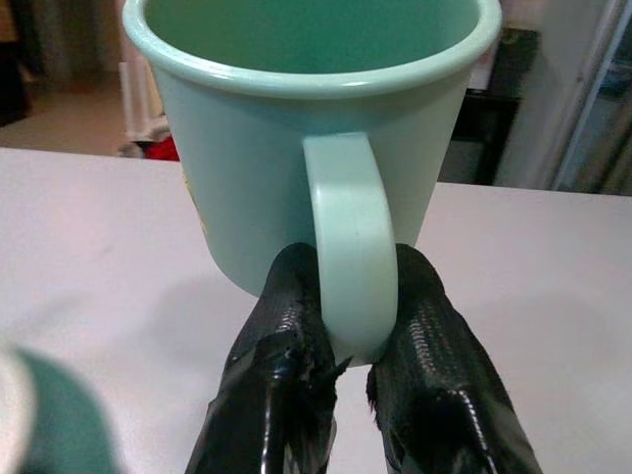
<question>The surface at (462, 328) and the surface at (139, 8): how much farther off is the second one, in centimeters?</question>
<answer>Subtracting the depth of the surface at (462, 328) from that of the surface at (139, 8) gives 2.6 centimetres.</answer>
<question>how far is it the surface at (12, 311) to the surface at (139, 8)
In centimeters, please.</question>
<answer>A straight line from the surface at (12, 311) to the surface at (139, 8) would be 27.6 centimetres long.</answer>
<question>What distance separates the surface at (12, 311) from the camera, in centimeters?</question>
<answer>Along the camera's viewing axis, the surface at (12, 311) is 28.2 centimetres out.</answer>
